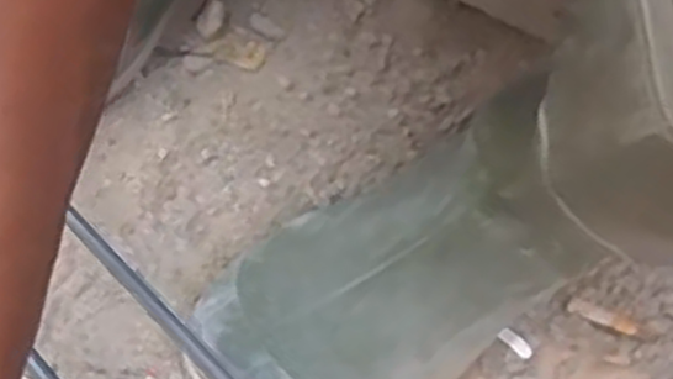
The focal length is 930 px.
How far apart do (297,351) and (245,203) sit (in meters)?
0.114

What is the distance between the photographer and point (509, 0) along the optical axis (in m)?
0.584

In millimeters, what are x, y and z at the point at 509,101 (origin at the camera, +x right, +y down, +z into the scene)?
(71, -36, 412)

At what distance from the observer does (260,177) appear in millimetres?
540

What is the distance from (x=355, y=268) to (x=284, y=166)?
0.108 meters

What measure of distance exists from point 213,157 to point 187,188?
0.025 meters

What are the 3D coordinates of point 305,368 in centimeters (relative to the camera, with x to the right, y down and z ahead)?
(-1.5, 8.5, 44.2)

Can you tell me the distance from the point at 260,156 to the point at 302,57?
0.236 feet

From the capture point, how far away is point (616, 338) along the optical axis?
1.710ft

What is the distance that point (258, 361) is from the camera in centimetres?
43.9

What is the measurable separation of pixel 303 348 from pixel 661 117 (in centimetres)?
24.6

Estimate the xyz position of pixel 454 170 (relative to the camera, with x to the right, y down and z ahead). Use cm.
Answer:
(5.2, -0.8, 43.9)

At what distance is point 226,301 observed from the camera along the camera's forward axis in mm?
454

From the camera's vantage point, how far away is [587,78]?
28.9 centimetres

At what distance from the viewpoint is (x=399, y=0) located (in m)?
0.592

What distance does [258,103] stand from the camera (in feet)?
1.836

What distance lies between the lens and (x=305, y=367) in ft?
1.452
